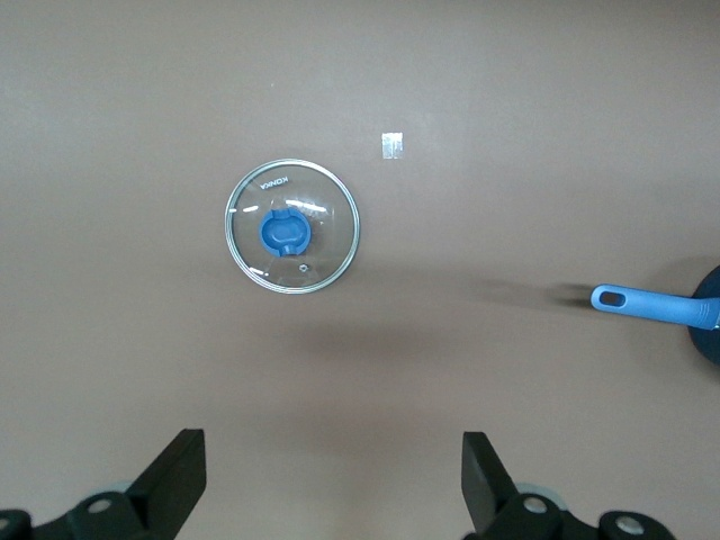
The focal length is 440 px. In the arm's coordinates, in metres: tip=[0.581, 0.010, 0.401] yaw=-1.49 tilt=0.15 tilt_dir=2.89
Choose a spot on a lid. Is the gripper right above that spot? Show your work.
Lid: at (290, 213)
Going straight down, the gripper lands at: (371, 250)
Error right in the image: about -0.090 m
Error up in the image: about 0.054 m
Image right, in the arm's axes = (cos(yaw), sin(yaw)) = (cos(-1.49), sin(-1.49)) = (0.081, -0.997)
Image up, in the arm's axes = (-sin(yaw), cos(yaw)) = (0.997, 0.081)
Move = error right * image right + error up * image up = -0.090 * (0.081, -0.997) + 0.054 * (0.997, 0.081) = (0.047, 0.094) m
Goal = tip + move = (0.581, 0.010) + (0.047, 0.094) = (0.628, 0.104) m
Distance to move = sqrt(0.047^2 + 0.094^2) = 0.105 m
Lined up (within 0.02 m)? 0.105 >= 0.02, so no
